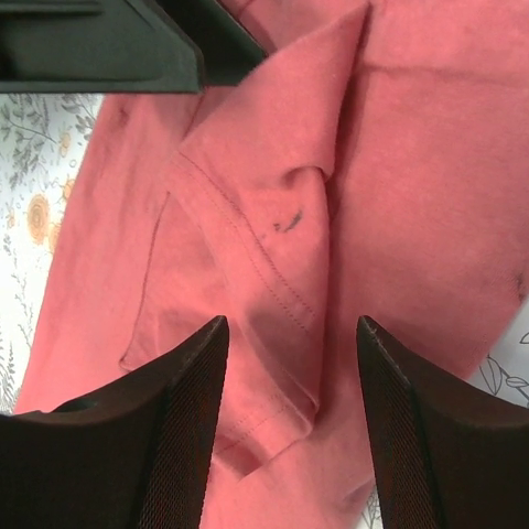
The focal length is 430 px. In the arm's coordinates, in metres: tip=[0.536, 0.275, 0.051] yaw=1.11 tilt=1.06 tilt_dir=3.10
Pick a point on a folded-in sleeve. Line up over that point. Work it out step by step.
Folded-in sleeve: pixel (274, 254)
Going straight down, the gripper lands at: (307, 323)
Error right in the image ≈ -0.014 m
Error up in the image ≈ 0.026 m
Image right, in the arm's axes = (cos(yaw), sin(yaw)) = (cos(1.11), sin(1.11)) = (0.445, 0.896)
Image up, in the arm's axes = (-sin(yaw), cos(yaw)) = (-0.896, 0.445)
Move = error right * image right + error up * image up = -0.014 * (0.445, 0.896) + 0.026 * (-0.896, 0.445) = (-0.030, -0.001) m
Target = tip + move = (0.536, 0.275) + (-0.030, -0.001) = (0.506, 0.274) m
Length of the move = sqrt((-0.030)^2 + (-0.001)^2) = 0.030 m
Lined up before moving (within 0.02 m)? 0.030 >= 0.02, so no
